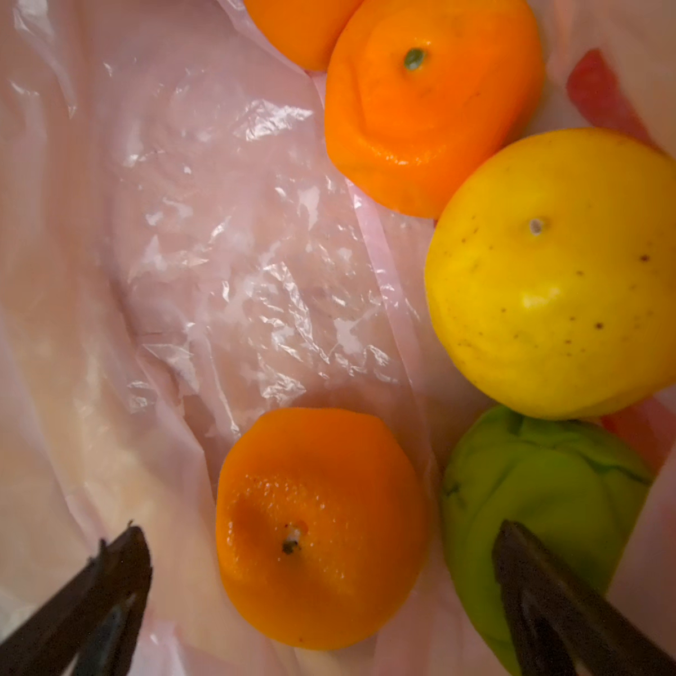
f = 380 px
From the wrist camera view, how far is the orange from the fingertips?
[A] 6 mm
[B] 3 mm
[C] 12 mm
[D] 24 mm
D
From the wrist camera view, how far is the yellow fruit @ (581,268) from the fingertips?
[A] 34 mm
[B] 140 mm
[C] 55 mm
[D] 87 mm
D
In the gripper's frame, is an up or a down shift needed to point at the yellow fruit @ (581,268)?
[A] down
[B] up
B
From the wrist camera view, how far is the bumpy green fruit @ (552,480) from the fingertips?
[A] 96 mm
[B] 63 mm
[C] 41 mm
B
